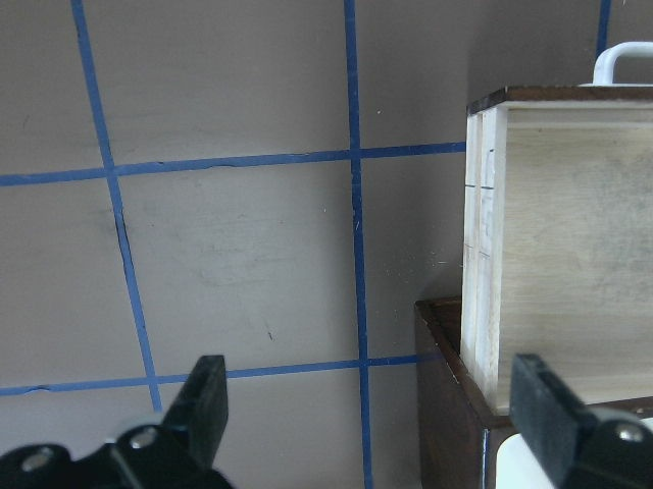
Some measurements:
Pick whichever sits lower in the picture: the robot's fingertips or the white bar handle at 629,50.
the robot's fingertips

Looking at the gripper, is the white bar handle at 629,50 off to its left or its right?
right

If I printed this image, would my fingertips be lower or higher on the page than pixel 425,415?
higher

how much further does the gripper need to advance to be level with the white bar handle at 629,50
8.1 inches

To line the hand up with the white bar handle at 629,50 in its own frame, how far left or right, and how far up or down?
7.4 inches to the right, 5.3 inches up

